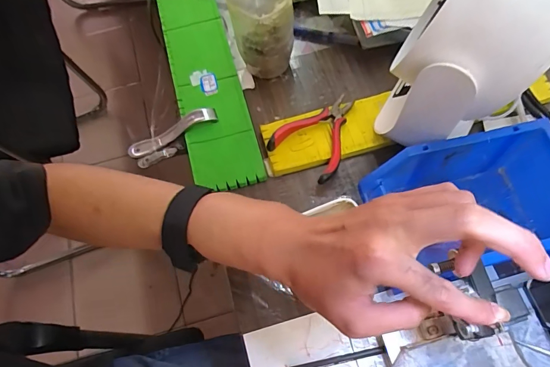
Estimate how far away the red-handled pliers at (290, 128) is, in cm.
42.9
